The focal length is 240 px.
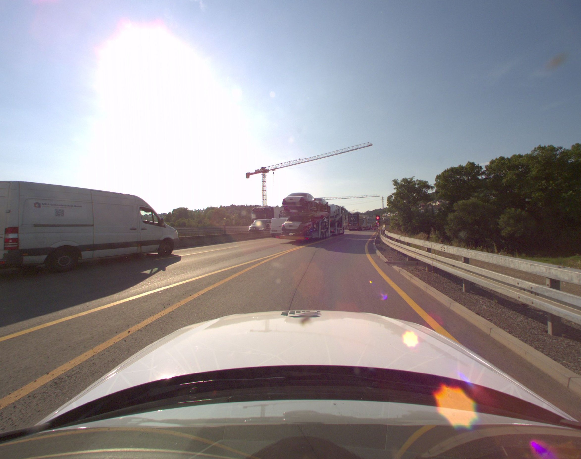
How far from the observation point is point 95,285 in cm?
587

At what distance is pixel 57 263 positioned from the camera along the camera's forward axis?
23.7ft

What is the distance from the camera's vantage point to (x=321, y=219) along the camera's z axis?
882 inches

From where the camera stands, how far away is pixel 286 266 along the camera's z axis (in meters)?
8.24

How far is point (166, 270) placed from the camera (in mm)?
7645

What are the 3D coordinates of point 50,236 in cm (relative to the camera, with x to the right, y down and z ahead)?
(-679, 18, 704)

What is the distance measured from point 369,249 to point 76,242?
12.2 m

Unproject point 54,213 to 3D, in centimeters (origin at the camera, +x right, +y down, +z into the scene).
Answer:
(-681, -47, 716)

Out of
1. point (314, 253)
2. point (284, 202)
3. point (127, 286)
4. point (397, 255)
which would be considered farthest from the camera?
point (284, 202)

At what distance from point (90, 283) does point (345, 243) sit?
1423 cm

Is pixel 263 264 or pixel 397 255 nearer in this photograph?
pixel 263 264

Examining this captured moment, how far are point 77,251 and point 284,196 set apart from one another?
11.7 metres

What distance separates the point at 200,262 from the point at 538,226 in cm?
9200

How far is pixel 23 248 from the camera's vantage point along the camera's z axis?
6558mm

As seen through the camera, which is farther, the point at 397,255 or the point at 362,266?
the point at 397,255

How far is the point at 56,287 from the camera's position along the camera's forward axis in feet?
19.2

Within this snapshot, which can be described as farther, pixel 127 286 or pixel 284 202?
pixel 284 202

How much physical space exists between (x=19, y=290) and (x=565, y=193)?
96244 millimetres

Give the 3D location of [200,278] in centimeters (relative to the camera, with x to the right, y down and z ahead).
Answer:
(-237, 127, 649)

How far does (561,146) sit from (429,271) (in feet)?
314

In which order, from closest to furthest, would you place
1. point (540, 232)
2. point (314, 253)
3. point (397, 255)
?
1. point (397, 255)
2. point (314, 253)
3. point (540, 232)

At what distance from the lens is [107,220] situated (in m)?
8.50

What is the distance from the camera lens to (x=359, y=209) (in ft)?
179
